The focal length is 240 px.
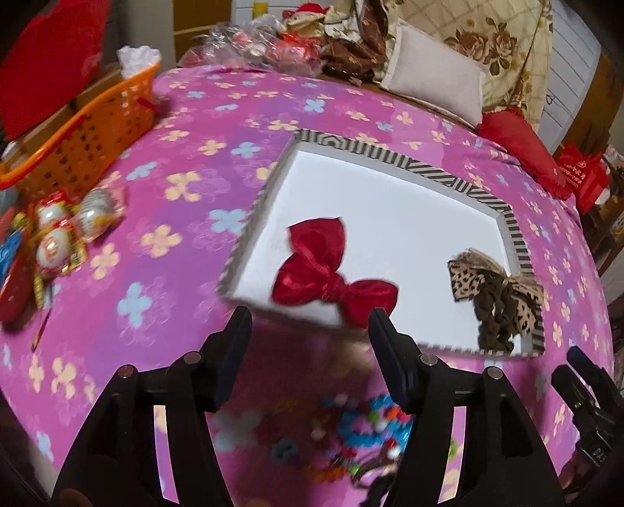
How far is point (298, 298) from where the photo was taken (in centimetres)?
18.0

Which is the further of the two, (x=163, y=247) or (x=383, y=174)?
(x=383, y=174)

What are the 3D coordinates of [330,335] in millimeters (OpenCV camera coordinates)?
(17, 64, 185)

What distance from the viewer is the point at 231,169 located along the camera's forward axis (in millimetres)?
254

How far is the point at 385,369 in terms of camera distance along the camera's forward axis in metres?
0.087

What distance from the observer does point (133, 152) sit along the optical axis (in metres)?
0.285

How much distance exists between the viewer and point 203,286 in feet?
0.632

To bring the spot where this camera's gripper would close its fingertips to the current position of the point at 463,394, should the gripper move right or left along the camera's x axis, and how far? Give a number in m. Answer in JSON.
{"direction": "right", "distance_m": 0.054}

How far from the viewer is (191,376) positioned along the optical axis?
0.066m

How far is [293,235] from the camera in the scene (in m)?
0.195

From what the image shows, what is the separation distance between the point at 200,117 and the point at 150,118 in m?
0.097

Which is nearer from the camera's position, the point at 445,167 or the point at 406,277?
the point at 406,277

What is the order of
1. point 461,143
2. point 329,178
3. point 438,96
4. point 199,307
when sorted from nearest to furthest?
1. point 199,307
2. point 329,178
3. point 461,143
4. point 438,96

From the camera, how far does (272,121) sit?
351 millimetres

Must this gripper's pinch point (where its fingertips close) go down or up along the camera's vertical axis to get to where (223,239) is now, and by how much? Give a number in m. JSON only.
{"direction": "up", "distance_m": 0.050}

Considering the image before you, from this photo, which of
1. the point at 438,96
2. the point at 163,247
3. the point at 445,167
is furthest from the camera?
the point at 438,96

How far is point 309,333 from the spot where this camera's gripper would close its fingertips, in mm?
59

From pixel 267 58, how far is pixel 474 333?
860 millimetres

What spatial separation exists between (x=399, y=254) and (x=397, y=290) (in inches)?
1.88

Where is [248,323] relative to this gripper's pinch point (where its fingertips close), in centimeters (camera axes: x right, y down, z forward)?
(-2.8, -0.3, -2.2)

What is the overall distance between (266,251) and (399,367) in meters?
0.164

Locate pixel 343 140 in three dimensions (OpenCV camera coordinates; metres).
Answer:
(0.043, -0.143, 0.275)

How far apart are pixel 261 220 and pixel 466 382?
0.669 ft

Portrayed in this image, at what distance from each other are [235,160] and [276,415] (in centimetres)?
28.5

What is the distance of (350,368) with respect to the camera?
0.564 feet

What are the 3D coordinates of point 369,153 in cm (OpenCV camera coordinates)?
(7.7, -13.0, 28.0)

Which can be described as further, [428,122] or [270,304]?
[428,122]
